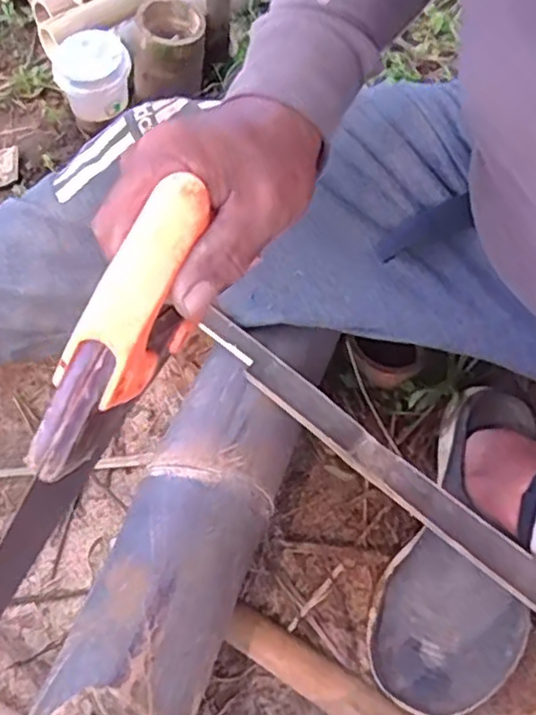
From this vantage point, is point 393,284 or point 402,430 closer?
point 393,284

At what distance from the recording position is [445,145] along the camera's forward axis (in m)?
0.494

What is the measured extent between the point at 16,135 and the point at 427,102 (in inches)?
21.00

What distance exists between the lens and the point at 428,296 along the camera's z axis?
0.479 metres

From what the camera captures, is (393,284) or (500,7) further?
(393,284)

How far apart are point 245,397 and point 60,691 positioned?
0.767ft

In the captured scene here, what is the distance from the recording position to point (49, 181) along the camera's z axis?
1.793 ft

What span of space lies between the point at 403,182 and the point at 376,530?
11.83 inches

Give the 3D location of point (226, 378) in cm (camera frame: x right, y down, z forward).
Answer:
(-3.4, 1.6, 52.6)

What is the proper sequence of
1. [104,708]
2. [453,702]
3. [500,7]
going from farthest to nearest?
[453,702] → [104,708] → [500,7]

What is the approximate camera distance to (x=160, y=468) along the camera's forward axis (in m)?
0.488

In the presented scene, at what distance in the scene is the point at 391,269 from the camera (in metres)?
0.472

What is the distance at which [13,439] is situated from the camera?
0.624 m

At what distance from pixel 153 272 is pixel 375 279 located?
9.59 inches

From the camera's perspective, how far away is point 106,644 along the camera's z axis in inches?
16.30

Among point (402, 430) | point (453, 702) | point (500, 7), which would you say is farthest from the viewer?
point (402, 430)

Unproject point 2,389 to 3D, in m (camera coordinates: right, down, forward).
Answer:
(-0.269, 0.032, 0.649)

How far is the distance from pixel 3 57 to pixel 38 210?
47.1 cm

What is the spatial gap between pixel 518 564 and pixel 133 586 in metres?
0.265

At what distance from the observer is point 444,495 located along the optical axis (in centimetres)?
49.9

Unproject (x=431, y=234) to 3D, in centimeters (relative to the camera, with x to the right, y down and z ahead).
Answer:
(11.0, -8.5, 46.8)

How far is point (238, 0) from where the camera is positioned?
0.865 m

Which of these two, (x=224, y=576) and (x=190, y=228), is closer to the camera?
(x=190, y=228)
